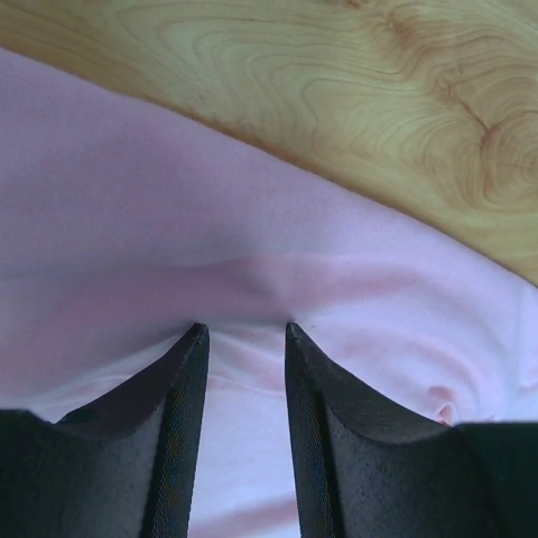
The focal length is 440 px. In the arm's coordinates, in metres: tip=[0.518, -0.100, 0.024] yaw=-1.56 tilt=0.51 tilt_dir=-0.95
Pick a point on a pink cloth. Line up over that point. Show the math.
Pink cloth: pixel (67, 223)
Spot straight below the gripper: (236, 319)
Gap right in the picture ≈ -0.047 m
Gap up in the picture ≈ 0.047 m
Picture right, in the arm's axes = (cos(yaw), sin(yaw)) = (cos(-1.56), sin(-1.56)) = (0.011, -1.000)
Picture up, in the arm's axes = (-sin(yaw), cos(yaw)) = (1.000, 0.011)
Move = gap right × picture right + gap up × picture up = -0.047 × (0.011, -1.000) + 0.047 × (1.000, 0.011) = (0.046, 0.048) m
New position = tip + move = (0.518, -0.100) + (0.046, 0.048) = (0.564, -0.052) m
Distance to move = √(0.046² + 0.048²) = 0.066 m
Lined up before the move (within 0.02 m)? 0.066 ≥ 0.02, so no
